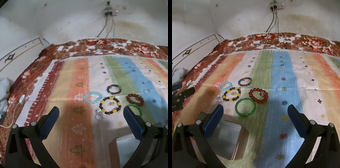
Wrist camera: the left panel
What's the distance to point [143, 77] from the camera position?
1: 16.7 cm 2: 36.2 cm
2
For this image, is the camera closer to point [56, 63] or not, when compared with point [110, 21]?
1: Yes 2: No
1
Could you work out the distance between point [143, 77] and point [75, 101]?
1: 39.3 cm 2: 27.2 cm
1
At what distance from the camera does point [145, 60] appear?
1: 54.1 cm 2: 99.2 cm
1
